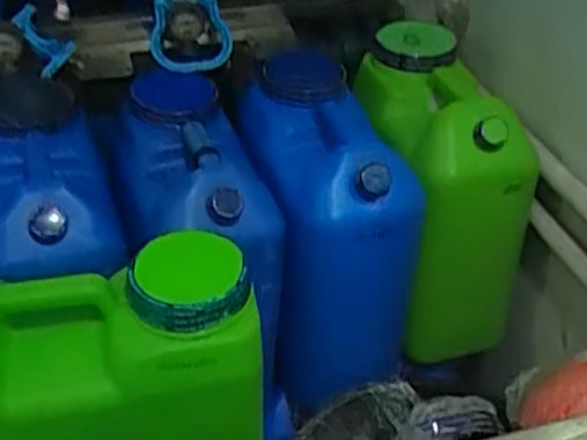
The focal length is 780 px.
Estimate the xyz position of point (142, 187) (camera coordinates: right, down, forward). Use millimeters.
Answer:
(-192, -42, 1012)

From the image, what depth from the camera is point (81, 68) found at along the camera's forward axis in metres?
1.135

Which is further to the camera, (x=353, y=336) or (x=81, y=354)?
(x=353, y=336)

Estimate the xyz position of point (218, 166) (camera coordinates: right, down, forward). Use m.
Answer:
(-0.090, -0.065, 0.944)

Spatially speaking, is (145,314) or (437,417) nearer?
(145,314)

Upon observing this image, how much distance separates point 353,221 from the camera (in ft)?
3.180

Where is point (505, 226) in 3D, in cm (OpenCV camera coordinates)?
(31.1, 0.9, 113.7)

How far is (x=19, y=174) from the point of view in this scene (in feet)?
3.048

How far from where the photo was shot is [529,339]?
1.185 metres

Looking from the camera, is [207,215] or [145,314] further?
[207,215]

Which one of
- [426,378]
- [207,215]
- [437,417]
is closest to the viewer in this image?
[207,215]

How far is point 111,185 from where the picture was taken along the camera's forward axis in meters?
1.032

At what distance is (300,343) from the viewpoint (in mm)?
1142

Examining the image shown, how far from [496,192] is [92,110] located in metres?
0.578

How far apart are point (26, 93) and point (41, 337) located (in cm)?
42.8

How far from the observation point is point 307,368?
3.826ft

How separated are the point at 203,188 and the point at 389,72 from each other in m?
0.385

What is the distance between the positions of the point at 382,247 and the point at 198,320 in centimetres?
32.9

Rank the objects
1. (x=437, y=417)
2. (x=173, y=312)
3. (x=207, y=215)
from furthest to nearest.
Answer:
(x=437, y=417) → (x=207, y=215) → (x=173, y=312)

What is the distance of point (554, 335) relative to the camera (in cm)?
116.8

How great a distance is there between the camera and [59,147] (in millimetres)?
1007

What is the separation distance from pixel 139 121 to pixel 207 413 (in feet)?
1.447

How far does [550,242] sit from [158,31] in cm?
65.1
